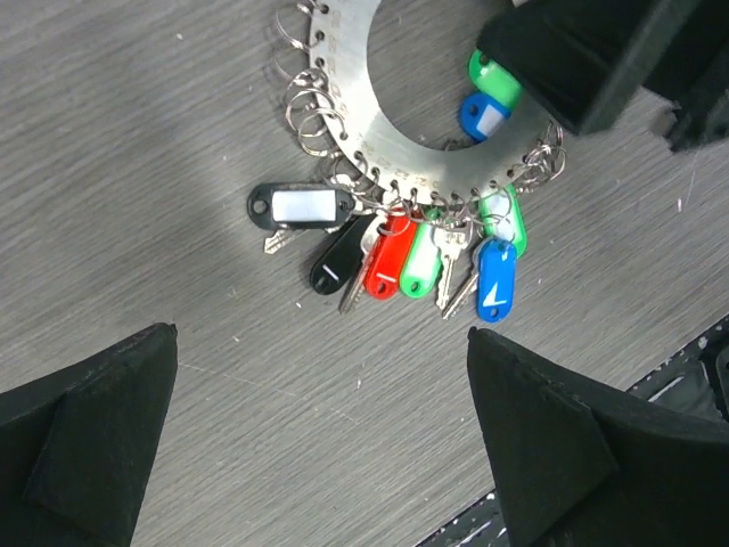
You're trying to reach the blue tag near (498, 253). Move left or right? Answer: right
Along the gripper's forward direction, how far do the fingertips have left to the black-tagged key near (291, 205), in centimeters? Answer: 9.1 centimeters
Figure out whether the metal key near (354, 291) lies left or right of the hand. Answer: right
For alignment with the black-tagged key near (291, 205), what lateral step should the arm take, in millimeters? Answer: left by 15 millimeters
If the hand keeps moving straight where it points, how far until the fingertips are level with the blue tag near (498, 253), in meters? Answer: 0.097 meters
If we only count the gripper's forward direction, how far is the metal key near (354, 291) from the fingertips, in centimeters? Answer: 7.3 centimeters
